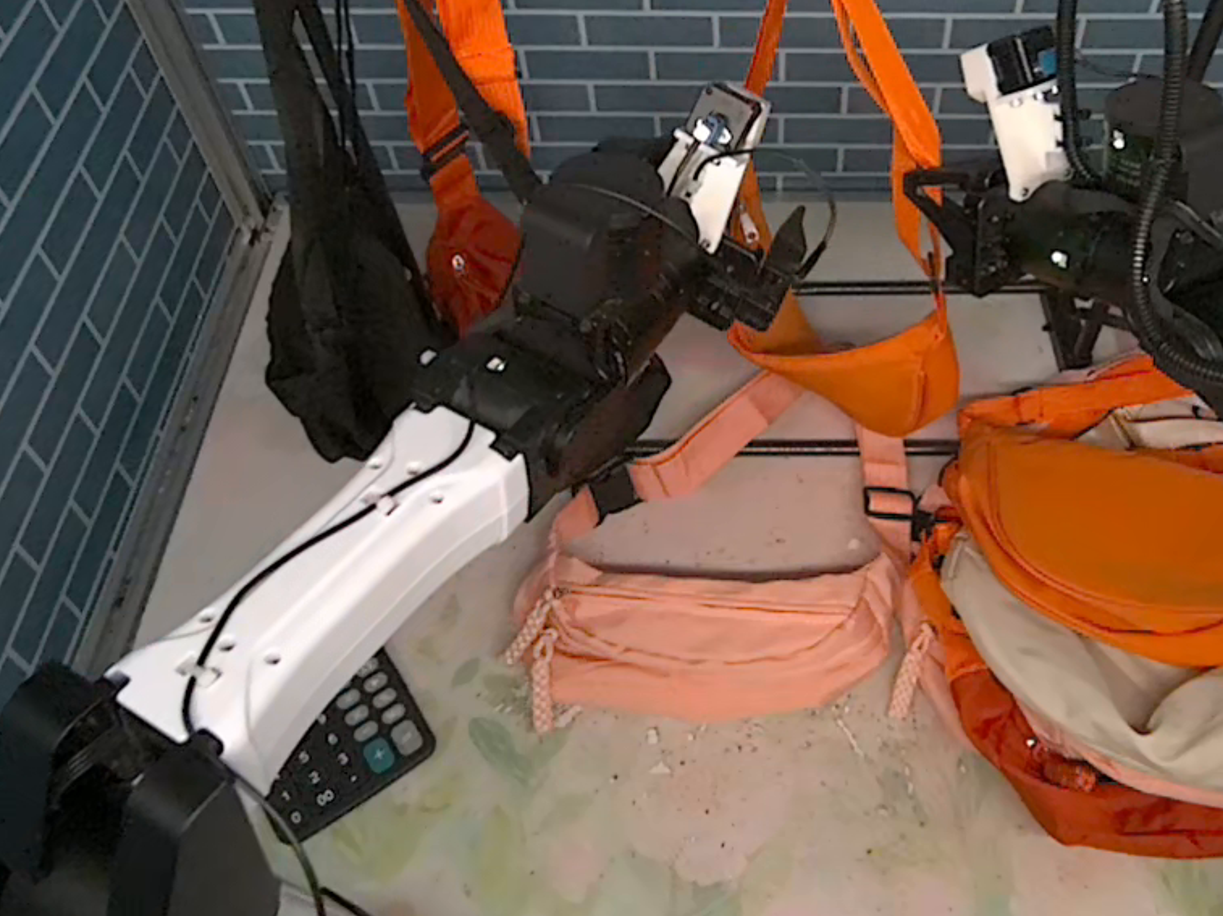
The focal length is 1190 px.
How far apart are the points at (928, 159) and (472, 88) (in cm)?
29.7
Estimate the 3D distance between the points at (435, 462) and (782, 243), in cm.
25.3
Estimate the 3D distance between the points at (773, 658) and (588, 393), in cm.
35.2
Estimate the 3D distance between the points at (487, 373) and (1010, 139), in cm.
31.7
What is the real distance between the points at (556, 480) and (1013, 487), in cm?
41.5
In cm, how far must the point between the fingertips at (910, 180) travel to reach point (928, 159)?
2.5
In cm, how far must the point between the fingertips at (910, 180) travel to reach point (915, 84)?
6.3
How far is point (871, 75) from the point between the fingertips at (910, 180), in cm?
7.8
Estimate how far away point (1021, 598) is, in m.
0.816
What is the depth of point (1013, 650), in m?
0.776
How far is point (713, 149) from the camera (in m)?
0.641
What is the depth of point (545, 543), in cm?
93.2
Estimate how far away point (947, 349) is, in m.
0.840
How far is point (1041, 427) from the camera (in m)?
1.013
